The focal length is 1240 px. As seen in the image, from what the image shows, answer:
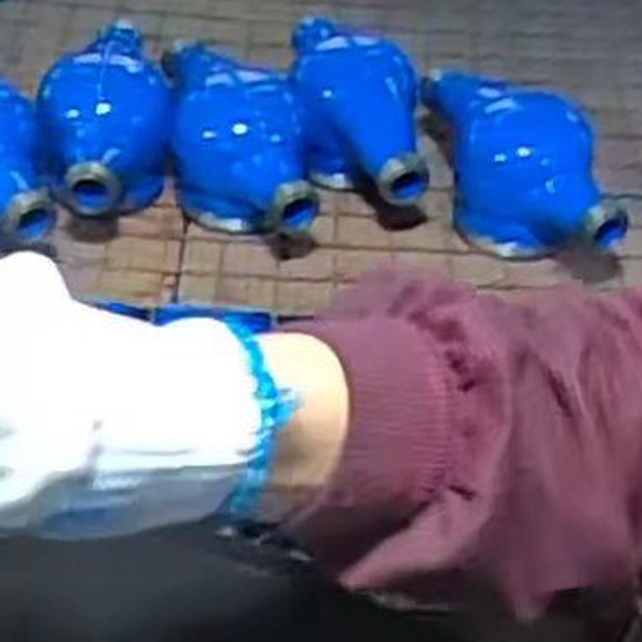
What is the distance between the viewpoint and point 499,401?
333mm

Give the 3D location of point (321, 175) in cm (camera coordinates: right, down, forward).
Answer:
(0.0, -9.7, 83.4)

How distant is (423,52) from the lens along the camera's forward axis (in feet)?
3.355

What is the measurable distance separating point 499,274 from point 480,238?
0.026 m

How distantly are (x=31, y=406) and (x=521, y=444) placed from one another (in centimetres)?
13.6

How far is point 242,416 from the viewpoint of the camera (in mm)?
294

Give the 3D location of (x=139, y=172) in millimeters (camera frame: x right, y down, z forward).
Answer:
(-116, -95, 793)

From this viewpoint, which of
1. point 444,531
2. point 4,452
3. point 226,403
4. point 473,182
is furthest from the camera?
point 473,182

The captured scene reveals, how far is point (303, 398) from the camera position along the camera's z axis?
303mm

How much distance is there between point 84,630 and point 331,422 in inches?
6.24

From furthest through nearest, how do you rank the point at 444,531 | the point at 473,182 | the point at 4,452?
the point at 473,182
the point at 444,531
the point at 4,452

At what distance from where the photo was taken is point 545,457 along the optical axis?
1.119ft

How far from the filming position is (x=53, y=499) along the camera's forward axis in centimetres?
26.6

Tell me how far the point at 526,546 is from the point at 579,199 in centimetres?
46.7

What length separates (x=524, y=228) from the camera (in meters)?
0.777

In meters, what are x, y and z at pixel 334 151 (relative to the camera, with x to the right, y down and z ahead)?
(0.009, -0.111, 0.818)

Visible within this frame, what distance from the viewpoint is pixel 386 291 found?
36.0 centimetres

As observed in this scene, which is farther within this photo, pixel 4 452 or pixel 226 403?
pixel 226 403

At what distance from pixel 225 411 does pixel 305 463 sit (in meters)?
0.034

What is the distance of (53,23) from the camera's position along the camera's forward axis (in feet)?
3.229

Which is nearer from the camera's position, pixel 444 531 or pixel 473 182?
pixel 444 531

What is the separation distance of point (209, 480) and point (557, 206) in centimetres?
52.2

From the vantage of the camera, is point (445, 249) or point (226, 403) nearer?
point (226, 403)
